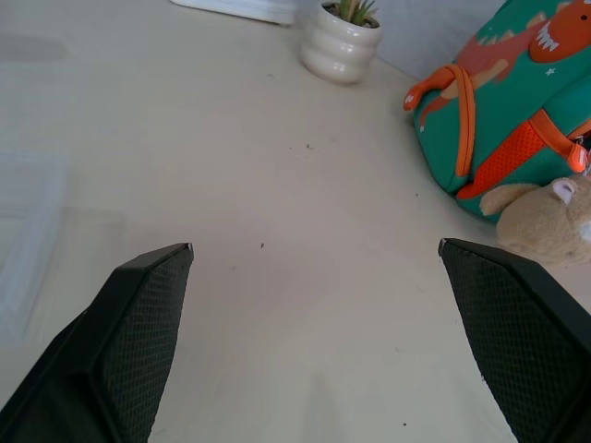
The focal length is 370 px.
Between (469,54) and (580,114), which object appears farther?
(469,54)

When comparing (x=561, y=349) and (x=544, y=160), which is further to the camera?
(x=544, y=160)

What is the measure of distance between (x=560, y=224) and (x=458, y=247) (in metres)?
0.262

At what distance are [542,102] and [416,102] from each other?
0.172m

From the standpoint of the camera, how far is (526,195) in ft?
1.037

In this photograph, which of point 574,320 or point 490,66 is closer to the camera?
point 574,320

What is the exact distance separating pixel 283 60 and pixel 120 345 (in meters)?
0.527

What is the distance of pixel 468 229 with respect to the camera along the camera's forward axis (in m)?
0.371

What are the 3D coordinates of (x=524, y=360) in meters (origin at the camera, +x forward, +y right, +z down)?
(0.068, 0.045, 0.027)

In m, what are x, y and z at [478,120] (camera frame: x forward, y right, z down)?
(0.368, 0.193, -0.098)

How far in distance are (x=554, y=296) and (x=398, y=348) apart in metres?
0.194

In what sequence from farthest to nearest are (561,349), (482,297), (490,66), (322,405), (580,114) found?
(490,66) > (580,114) > (322,405) > (482,297) > (561,349)

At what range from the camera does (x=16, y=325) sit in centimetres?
18.7

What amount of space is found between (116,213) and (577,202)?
349 mm

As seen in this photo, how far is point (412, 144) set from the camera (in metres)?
0.461

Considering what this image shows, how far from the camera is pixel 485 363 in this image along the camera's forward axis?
0.081m

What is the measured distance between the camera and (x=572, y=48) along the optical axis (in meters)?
0.319

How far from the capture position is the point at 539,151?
0.319m

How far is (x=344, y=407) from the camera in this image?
0.210 metres

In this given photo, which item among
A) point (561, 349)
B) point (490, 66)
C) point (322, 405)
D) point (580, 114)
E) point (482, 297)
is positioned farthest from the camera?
point (490, 66)

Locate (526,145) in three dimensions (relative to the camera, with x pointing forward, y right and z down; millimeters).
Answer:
(323, 213, -64)

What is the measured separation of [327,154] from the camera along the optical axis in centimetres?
39.1

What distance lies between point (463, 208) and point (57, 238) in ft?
1.213
